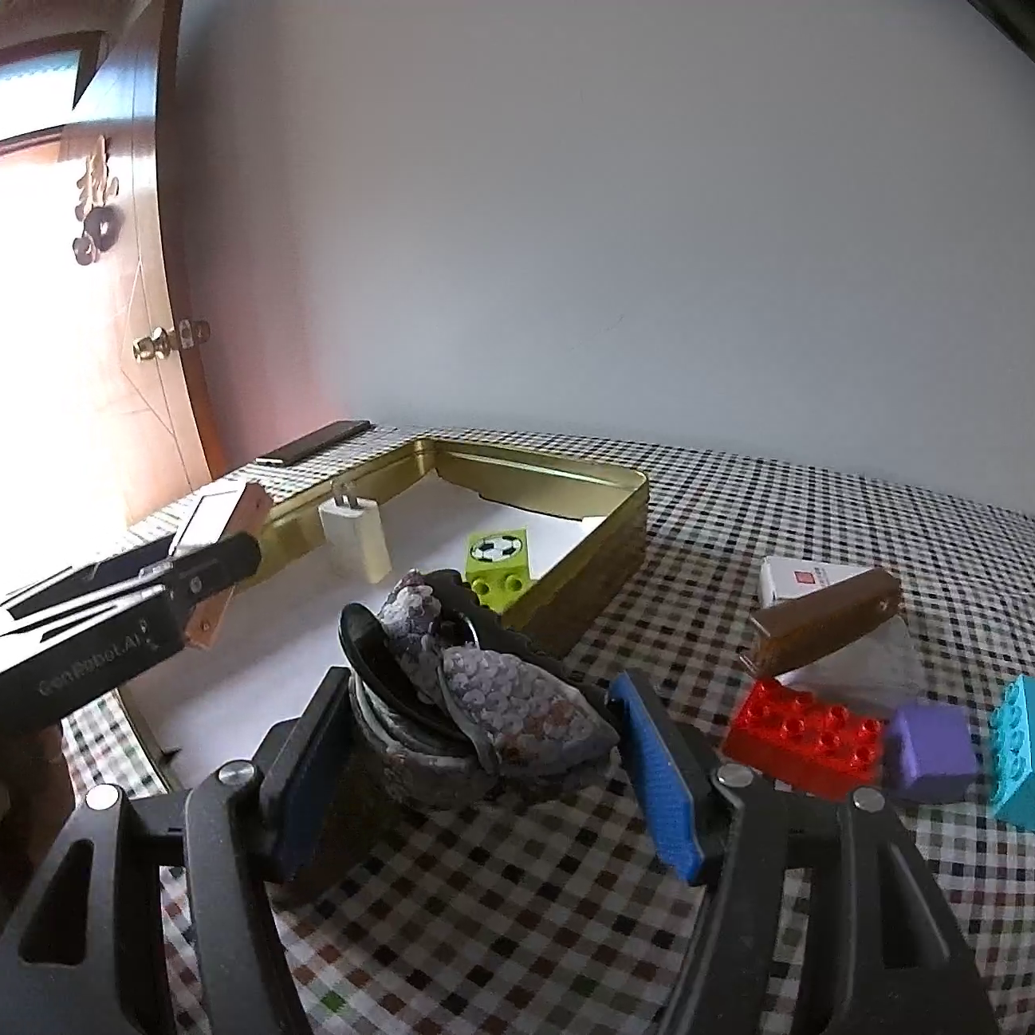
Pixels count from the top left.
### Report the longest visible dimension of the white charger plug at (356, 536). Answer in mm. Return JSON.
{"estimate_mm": 55}

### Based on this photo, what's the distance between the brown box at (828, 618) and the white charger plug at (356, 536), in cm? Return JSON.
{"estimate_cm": 24}

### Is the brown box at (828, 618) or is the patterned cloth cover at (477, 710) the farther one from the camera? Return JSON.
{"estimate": "brown box"}

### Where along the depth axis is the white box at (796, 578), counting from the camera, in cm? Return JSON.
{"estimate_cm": 21}

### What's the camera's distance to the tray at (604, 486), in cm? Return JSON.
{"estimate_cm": 30}

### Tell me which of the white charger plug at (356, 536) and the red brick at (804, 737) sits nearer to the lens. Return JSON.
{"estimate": "red brick"}

